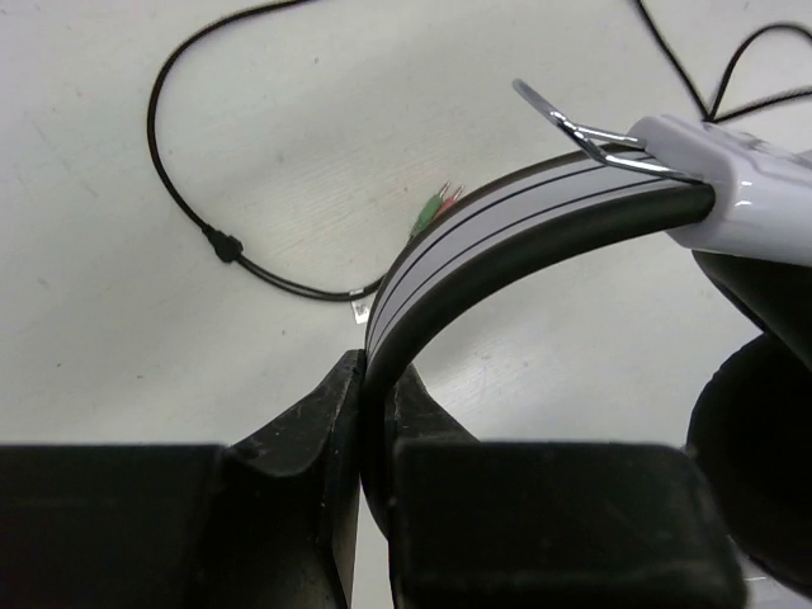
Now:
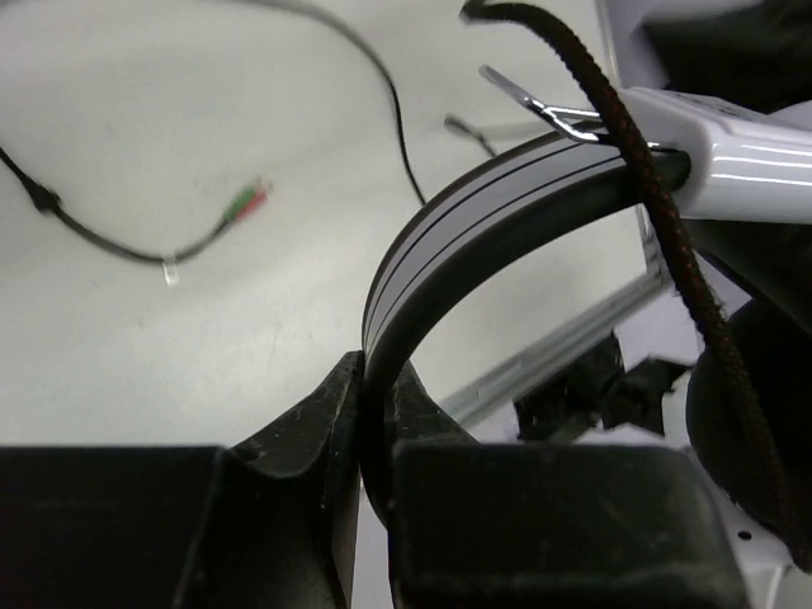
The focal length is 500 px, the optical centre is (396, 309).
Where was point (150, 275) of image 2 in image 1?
[338, 315]
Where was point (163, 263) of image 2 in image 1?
[351, 300]
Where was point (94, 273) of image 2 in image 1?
[282, 321]
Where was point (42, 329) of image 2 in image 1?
[239, 388]
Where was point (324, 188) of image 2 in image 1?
hidden
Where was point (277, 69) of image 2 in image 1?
[450, 51]
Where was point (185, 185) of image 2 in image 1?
[365, 208]
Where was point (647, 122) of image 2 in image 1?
moved
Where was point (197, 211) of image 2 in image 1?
[381, 235]
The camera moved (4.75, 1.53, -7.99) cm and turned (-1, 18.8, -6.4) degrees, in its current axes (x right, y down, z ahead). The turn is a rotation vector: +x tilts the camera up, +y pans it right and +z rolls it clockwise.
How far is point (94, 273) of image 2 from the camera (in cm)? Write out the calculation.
Match in image 1: (282, 321)
Lens distortion: small
With the camera's turn undone = (282, 321) rotated by (1, -18.8, 6.4) degrees = (88, 289)
Disparity in y = 289 − 273 = 16 px
Pixels from centre = 289 − 309 = -20 px
Depth = (focal length × move down − pixels from centre × move ahead) ÷ disparity = (500 × 1.53 − (-20) × (-7.99)) ÷ 16 = (765 − 159.8) ÷ 16 = 605.2 ÷ 16 = 37.8 cm
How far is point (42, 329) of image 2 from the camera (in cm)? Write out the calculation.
Match in image 1: (239, 388)
Lens distortion: small
With the camera's turn undone = (239, 388) rotated by (1, -18.8, 6.4) degrees = (21, 361)
Disparity in y = 361 − 329 = 32 px
Pixels from centre = 361 − 309 = 52 px
Depth = (focal length × move down − pixels from centre × move ahead) ÷ disparity = (500 × 1.53 − 52 × (-7.99)) ÷ 32 = (765 − (-415.48)) ÷ 32 = 1180.48 ÷ 32 = 36.9 cm
